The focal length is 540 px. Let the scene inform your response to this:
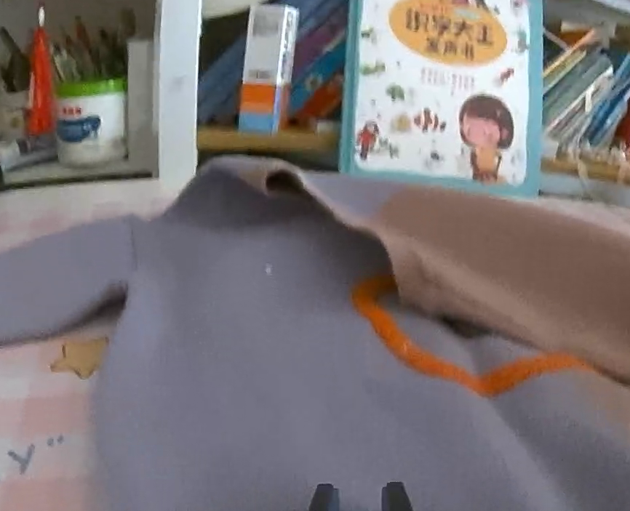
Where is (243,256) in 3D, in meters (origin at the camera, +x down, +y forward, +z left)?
(0.000, 0.333, 0.044)

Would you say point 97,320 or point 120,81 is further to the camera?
point 120,81

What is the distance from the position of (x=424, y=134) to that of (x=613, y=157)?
0.314m

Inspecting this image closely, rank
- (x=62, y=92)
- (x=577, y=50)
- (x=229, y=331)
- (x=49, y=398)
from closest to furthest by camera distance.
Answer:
(x=49, y=398) → (x=229, y=331) → (x=62, y=92) → (x=577, y=50)

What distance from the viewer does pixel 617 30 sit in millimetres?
779

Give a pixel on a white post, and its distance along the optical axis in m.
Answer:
(180, 24), 0.506 m

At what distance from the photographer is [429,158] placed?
59.5cm

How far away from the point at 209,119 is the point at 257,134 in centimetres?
6.2

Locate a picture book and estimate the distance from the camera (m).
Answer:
(441, 75), 0.590 m

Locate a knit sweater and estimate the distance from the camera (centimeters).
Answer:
(252, 373), 22.1 centimeters

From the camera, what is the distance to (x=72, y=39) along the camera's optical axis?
669 millimetres

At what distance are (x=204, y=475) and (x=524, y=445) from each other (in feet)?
0.381

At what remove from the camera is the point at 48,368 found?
0.778 feet

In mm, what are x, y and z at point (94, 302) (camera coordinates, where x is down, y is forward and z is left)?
(22, 281, 121)

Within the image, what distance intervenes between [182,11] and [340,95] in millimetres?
214

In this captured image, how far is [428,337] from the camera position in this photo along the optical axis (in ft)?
0.850

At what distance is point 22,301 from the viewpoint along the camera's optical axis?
0.293 metres

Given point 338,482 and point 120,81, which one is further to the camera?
point 120,81

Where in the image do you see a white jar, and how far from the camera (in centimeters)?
(92, 122), 57.9 centimeters

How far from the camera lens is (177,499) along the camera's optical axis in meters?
0.154

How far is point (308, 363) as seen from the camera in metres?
0.234
